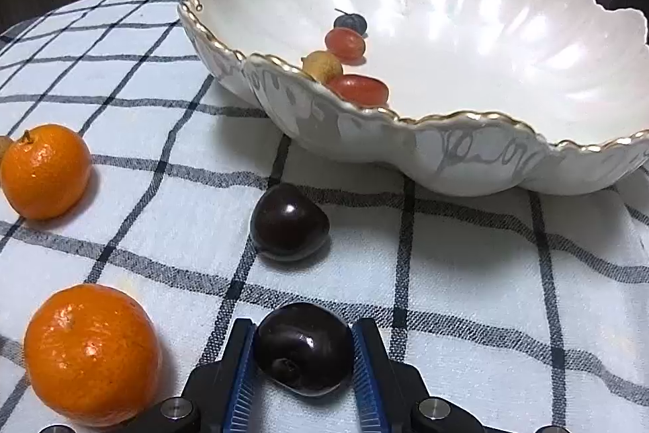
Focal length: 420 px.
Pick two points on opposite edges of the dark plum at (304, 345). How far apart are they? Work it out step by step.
Actual size ≈ 2.7 cm
Endpoints: (304, 302), (304, 396)
Apparent size = 396 − 302 = 94 px
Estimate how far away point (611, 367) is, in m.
0.112
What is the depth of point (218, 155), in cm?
19.4
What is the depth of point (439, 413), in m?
0.075
